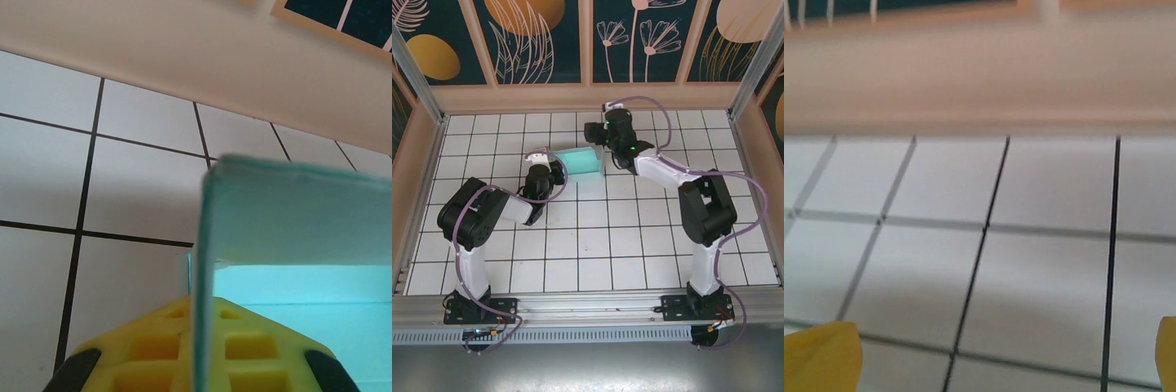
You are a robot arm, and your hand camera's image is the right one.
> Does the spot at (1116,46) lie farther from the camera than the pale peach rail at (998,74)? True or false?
false
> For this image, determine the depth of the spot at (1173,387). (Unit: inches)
Maybe 3 inches.
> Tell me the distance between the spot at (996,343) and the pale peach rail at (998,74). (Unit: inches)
Straight line: 9 inches.
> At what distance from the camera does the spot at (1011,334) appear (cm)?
I'd estimate 27 centimeters.
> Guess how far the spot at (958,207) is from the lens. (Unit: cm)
Its depth is about 34 centimeters.
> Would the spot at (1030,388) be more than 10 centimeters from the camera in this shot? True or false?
true
